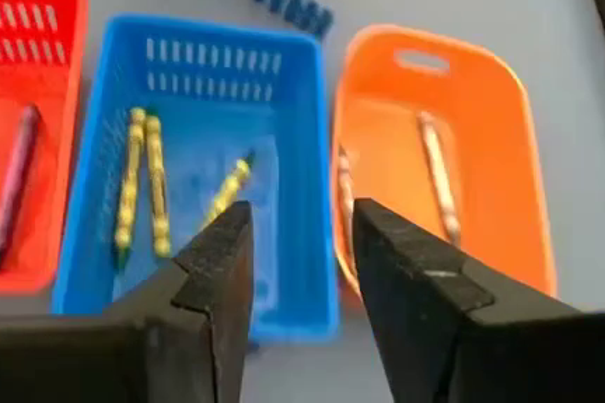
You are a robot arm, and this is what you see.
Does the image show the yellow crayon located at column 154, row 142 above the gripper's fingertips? Yes.
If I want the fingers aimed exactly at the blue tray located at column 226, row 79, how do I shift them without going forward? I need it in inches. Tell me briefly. 1.2 inches left and 0.1 inches up, roughly.
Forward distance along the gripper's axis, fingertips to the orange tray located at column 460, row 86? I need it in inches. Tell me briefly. Around 7.1 inches forward.
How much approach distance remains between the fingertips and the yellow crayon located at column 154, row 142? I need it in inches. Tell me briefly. Around 5.7 inches forward.
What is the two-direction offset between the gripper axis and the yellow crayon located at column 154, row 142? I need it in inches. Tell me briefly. It's 2.7 inches left and 1.2 inches down.
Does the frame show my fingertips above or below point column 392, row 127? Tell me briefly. The fingertips appear below point column 392, row 127 in the frame.
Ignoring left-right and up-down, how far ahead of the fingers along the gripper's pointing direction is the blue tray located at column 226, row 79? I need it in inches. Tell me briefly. Looks like 6.7 inches.
